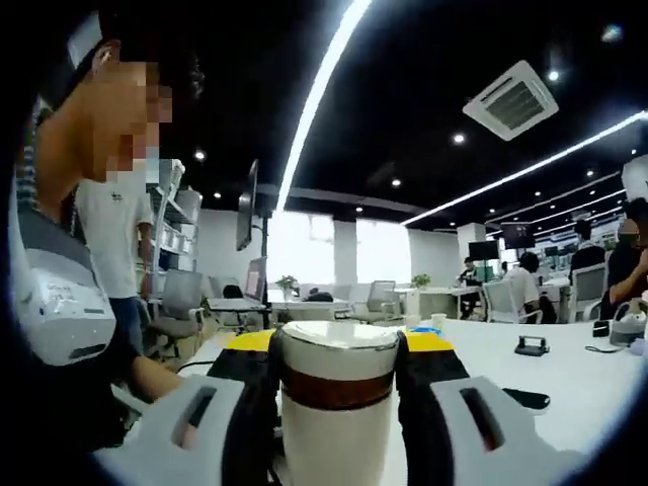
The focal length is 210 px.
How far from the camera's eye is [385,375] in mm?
84

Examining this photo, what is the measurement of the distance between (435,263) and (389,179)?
2.80 m

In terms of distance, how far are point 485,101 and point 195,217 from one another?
4.09m

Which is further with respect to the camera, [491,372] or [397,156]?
[397,156]

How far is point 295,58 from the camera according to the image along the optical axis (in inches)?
59.99

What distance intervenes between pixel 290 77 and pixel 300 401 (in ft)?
8.20

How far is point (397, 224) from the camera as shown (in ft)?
18.53

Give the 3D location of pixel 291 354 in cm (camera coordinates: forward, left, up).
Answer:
(8.8, 2.0, -5.4)

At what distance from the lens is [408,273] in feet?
17.29

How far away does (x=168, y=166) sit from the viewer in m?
1.84

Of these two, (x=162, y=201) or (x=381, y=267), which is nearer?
(x=162, y=201)

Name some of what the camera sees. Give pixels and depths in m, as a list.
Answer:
- cup lid [336, 377]: 0.078 m

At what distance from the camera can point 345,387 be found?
3.03 inches

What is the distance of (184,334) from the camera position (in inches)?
50.68

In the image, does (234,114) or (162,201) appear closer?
(162,201)

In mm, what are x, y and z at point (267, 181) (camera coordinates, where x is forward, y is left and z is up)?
(3842, 1248, 1082)

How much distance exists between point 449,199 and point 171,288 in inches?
206.27

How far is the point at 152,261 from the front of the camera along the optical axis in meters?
1.59
